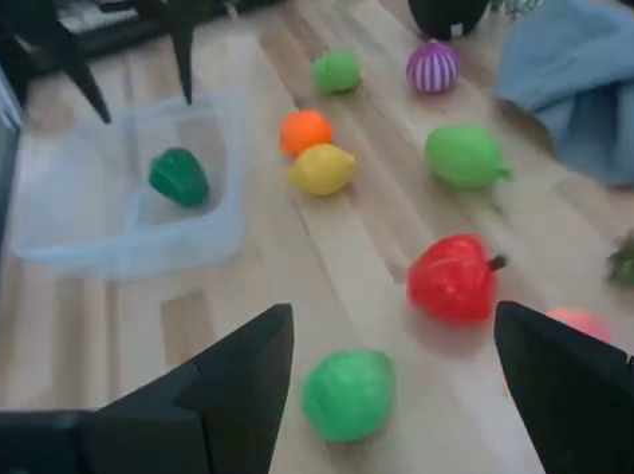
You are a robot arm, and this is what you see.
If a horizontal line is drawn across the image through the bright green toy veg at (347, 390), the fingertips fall above it.
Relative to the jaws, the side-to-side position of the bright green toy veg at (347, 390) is 0.6 inches left.
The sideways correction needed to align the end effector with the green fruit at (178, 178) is 6.5 inches left.
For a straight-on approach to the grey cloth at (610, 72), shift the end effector 7.7 inches right and 2.5 inches up.
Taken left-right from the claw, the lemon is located 1.5 inches left.
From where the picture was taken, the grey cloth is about 13.7 inches away.
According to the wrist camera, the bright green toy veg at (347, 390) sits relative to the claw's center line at 4.2 inches down.
